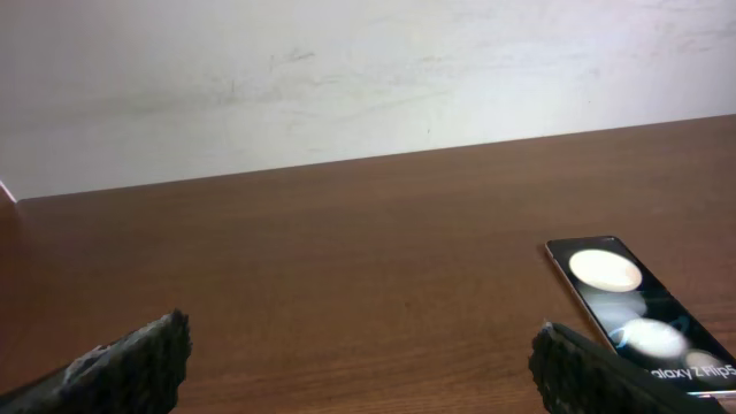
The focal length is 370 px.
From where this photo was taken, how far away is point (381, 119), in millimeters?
608

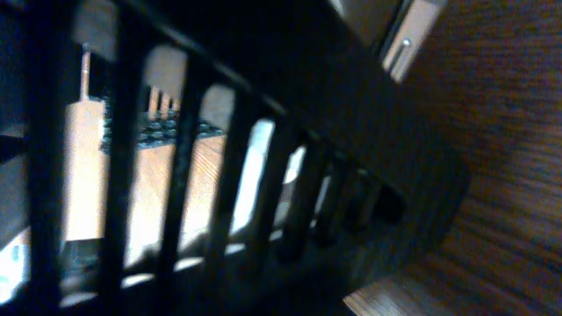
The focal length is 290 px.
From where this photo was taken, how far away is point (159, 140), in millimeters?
133

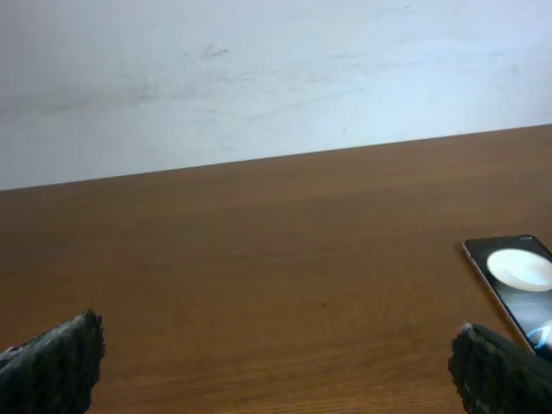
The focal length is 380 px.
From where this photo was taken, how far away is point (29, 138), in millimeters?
596

